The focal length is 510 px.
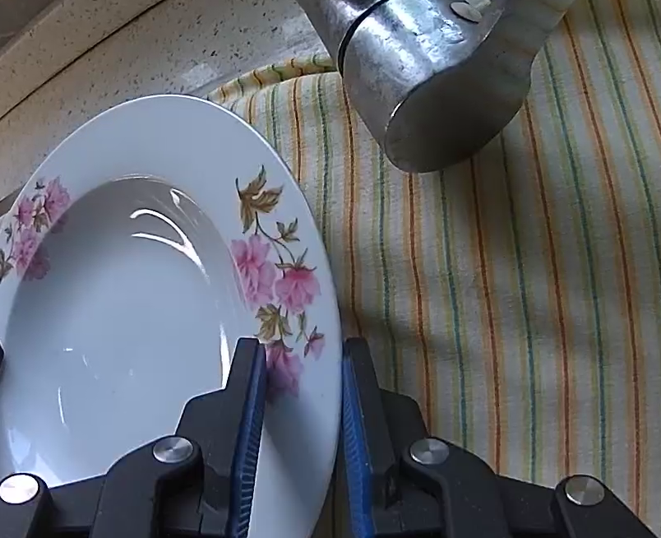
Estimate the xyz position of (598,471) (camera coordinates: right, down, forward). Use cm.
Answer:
(6.8, 5.2, 10.8)

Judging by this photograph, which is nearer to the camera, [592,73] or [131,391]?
[592,73]

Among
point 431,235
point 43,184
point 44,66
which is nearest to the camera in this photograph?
point 431,235

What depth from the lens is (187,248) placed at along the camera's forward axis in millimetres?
170

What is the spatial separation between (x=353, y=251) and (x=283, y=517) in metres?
0.077

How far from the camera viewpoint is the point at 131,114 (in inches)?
6.94

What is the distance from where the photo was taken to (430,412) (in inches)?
5.17

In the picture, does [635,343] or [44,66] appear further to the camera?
[44,66]

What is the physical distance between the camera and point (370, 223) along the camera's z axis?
149 mm

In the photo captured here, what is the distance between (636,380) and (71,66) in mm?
401

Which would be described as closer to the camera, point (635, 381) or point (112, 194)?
point (635, 381)

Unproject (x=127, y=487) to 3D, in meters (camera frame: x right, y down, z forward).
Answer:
(-0.030, 0.034, 0.069)

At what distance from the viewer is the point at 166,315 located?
173 mm

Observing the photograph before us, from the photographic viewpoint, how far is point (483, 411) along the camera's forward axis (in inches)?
4.93

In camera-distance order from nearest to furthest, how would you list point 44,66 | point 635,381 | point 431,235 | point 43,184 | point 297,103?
point 635,381
point 431,235
point 297,103
point 43,184
point 44,66

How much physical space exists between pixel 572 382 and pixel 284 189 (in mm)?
91

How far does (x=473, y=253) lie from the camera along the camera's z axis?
13.3cm

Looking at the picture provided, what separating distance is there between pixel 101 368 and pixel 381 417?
0.449 feet

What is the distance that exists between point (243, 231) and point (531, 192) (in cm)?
8.1

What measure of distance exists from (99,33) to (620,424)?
0.373 metres

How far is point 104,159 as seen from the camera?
0.183m

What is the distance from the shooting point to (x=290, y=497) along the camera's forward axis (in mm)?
114

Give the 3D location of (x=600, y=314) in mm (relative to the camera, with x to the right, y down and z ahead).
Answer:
(68, 13, 115)
